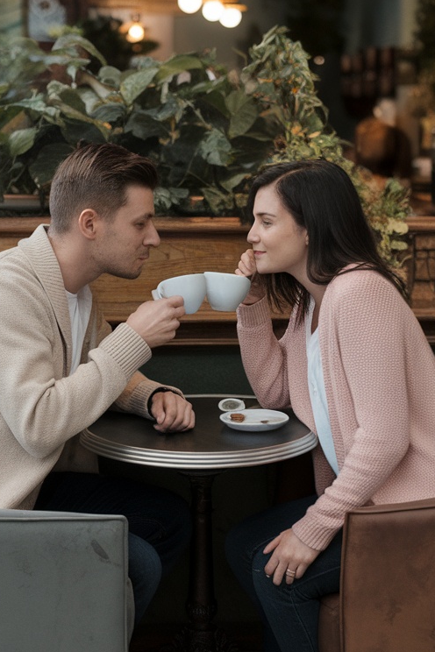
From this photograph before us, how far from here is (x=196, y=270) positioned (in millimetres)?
2817

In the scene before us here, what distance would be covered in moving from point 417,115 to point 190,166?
4.83m

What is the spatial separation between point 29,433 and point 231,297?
1.69 ft

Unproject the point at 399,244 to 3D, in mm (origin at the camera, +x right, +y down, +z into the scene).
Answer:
(469, -211, 2757)

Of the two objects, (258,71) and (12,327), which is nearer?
(12,327)

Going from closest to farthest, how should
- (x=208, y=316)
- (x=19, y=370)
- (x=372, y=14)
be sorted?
(x=19, y=370) → (x=208, y=316) → (x=372, y=14)

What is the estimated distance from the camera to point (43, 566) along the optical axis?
6.37ft

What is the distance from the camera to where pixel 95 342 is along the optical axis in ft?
7.87

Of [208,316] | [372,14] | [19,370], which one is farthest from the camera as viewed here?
[372,14]

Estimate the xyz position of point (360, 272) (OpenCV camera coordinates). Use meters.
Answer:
(0.28, -0.10, 2.09)

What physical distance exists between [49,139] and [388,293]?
127cm

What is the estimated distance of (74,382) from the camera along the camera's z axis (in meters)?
2.07

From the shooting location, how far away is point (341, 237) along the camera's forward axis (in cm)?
217

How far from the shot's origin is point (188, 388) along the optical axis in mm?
2734

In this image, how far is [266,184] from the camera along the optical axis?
2.24m

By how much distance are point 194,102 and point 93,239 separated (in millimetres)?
923

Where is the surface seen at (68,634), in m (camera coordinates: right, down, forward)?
(-0.28, 0.58, 1.98)

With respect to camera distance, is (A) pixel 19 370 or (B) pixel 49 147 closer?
(A) pixel 19 370

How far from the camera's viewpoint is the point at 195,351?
2.71 meters

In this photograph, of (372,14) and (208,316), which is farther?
(372,14)

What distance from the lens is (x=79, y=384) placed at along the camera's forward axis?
6.79ft

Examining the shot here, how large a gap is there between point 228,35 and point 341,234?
6.17 metres

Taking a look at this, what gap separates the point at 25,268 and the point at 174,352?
25.9 inches
